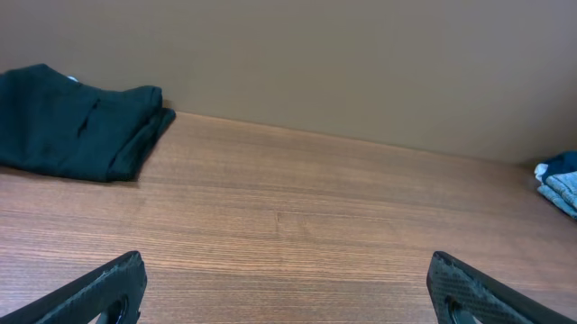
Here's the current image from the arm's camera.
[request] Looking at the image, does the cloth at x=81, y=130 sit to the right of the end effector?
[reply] no
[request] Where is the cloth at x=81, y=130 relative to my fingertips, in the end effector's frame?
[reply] 0.291 m to the left, 0.067 m down, 0.313 m forward
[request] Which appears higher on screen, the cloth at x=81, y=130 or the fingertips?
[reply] the cloth at x=81, y=130
